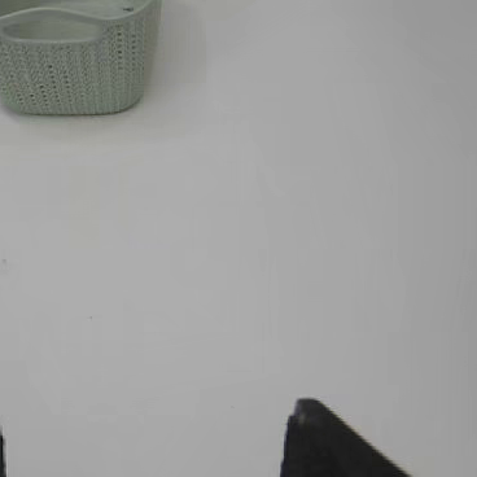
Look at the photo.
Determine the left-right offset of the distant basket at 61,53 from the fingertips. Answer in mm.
left: 50
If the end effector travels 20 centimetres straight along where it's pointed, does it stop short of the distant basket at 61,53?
yes
